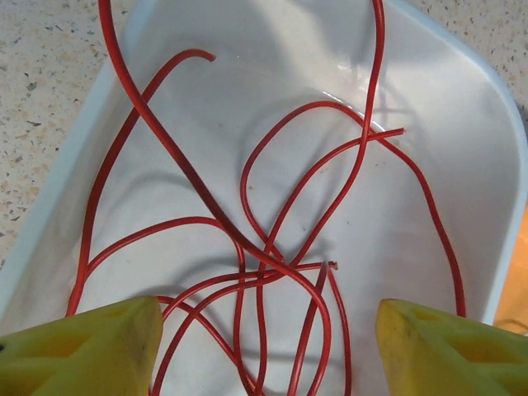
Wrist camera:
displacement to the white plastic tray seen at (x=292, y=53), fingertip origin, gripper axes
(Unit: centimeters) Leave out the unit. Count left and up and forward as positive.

-1.1, 6.5, 10.3

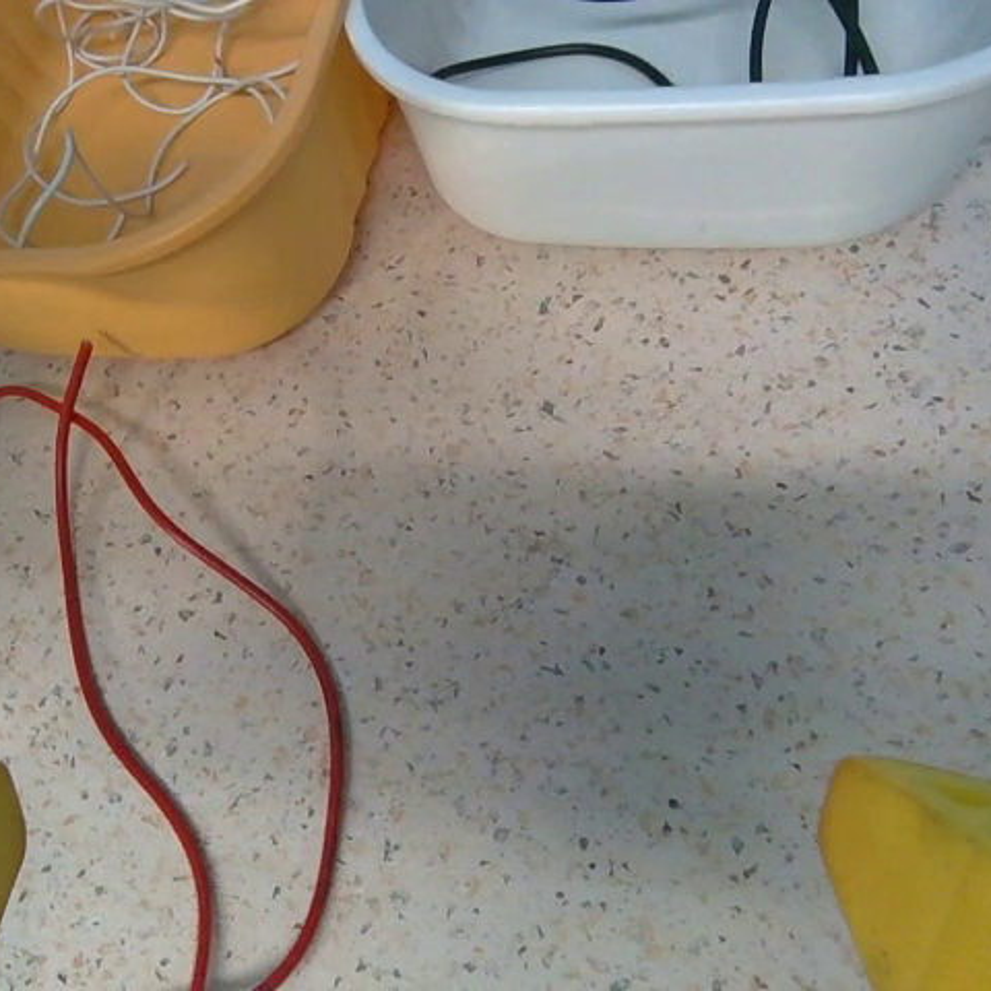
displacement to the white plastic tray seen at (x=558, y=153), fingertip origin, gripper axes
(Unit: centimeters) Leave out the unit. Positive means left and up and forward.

-3.2, 6.3, 13.0

